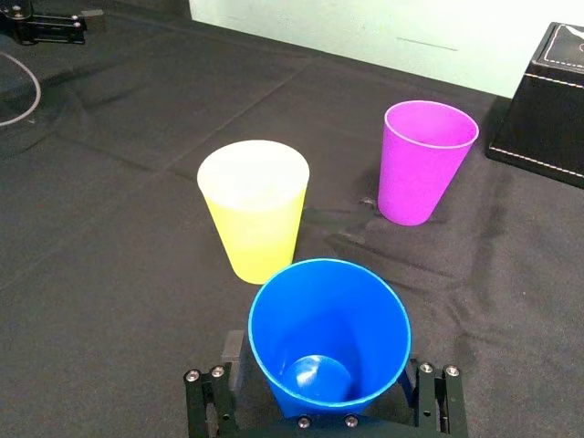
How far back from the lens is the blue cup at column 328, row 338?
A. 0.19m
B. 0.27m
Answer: A.
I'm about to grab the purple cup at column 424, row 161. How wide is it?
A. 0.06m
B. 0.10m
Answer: A.
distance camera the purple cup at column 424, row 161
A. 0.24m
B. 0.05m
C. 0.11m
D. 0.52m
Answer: A.
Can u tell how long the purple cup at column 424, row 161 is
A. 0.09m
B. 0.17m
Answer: A.
